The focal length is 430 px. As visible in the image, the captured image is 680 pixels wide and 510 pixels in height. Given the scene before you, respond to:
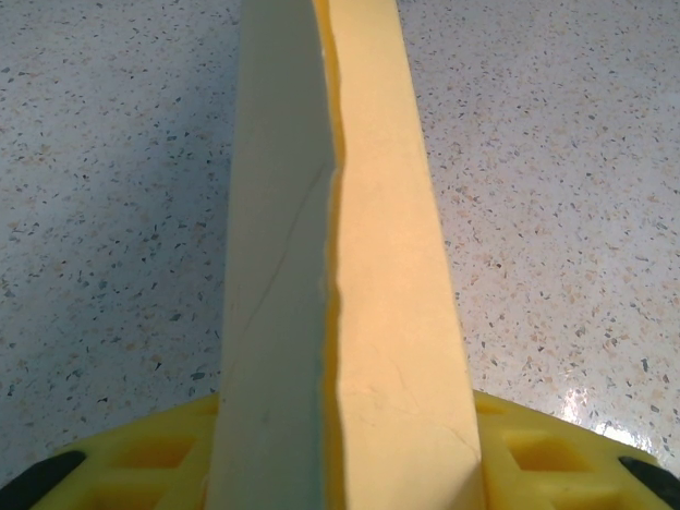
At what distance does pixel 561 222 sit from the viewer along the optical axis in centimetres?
21.1

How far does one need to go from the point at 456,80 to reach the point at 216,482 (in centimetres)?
25.6

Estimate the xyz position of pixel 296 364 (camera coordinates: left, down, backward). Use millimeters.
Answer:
(6, 15, -59)

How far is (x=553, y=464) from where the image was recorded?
0.224 ft

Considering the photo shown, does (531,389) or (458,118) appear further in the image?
(458,118)

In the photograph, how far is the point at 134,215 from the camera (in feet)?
0.638

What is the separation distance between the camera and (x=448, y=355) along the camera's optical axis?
65 mm

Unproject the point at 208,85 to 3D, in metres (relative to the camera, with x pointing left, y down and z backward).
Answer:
(0.074, -0.095, -0.238)

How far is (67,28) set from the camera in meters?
0.252

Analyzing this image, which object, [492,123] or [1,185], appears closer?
[1,185]

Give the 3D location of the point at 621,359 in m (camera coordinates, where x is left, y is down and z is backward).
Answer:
(-0.120, 0.044, -0.179)

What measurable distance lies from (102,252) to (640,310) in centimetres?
24.2

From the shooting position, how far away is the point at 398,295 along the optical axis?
0.212 ft

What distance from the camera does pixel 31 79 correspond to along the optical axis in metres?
0.230

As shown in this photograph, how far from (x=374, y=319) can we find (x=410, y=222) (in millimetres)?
19

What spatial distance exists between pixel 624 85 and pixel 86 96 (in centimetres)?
32.2

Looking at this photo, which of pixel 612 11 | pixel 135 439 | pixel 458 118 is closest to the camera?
pixel 135 439

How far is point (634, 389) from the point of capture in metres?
0.173

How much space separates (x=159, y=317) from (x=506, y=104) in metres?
0.221

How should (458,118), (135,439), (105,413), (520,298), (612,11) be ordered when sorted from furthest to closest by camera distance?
(612,11)
(458,118)
(520,298)
(105,413)
(135,439)

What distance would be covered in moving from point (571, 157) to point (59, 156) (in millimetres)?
268

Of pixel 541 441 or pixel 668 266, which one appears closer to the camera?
pixel 541 441

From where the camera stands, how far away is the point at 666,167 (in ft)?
0.773
